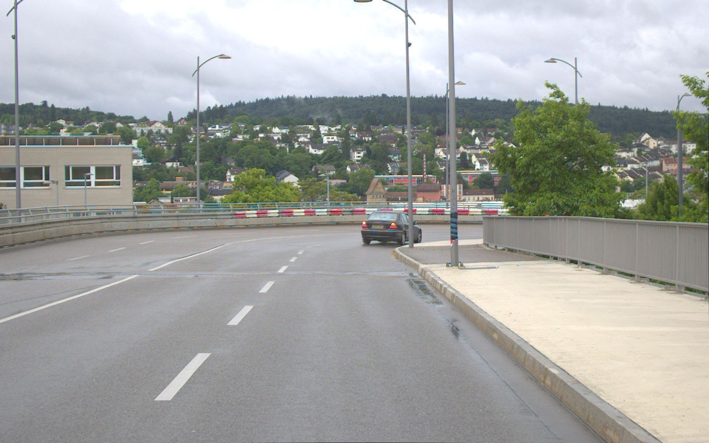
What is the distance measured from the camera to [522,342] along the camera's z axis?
41.6ft

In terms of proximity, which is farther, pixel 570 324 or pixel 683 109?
pixel 683 109

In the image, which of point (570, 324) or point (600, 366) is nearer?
point (600, 366)

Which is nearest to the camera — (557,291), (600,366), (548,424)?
(548,424)

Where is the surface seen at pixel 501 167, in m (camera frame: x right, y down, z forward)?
(4.64, -1.53, 39.22)

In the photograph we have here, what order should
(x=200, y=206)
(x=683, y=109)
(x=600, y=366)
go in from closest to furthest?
(x=600, y=366)
(x=683, y=109)
(x=200, y=206)

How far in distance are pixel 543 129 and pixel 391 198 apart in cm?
3715

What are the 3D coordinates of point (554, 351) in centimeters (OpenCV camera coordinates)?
(186, 122, 1162)

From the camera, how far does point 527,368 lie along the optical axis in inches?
462

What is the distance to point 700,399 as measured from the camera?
8.64m

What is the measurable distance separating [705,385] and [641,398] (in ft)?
2.28

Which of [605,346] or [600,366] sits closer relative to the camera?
[600,366]

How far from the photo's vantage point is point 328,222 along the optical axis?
230ft

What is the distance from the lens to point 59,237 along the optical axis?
44.4 meters

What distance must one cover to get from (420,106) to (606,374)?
33.7 meters

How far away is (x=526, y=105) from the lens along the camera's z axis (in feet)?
126

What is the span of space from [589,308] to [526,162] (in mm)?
23892

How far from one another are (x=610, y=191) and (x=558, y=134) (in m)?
3.56

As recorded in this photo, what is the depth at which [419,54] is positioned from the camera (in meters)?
43.2

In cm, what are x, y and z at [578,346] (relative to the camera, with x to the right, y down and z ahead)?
(212, 121, 1187)

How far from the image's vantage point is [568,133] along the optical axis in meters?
37.0

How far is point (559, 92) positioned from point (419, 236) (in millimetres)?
7614

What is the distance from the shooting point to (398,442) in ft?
26.3
